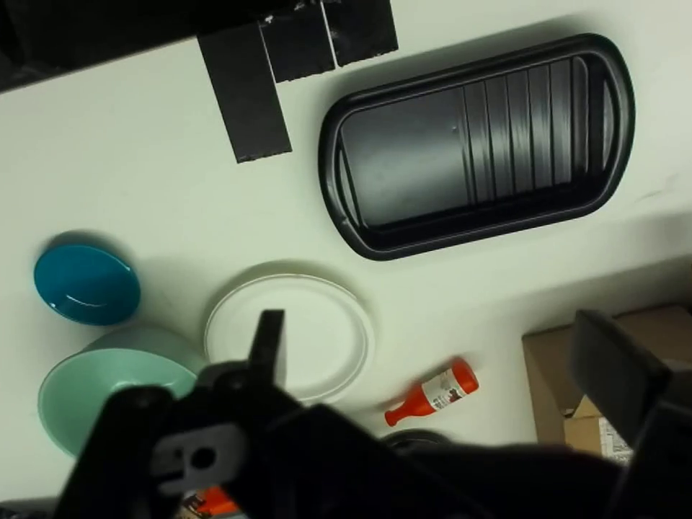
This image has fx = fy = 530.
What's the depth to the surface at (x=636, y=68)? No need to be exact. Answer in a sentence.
Looking through the camera, the surface at (x=636, y=68) is about 44 cm away.
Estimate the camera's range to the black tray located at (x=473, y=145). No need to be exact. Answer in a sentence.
Judging by eye, the black tray located at (x=473, y=145) is 46 cm from the camera.
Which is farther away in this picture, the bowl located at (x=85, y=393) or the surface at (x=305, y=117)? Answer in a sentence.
Given the bowl located at (x=85, y=393) and the surface at (x=305, y=117), the farther one from the lens is the bowl located at (x=85, y=393).
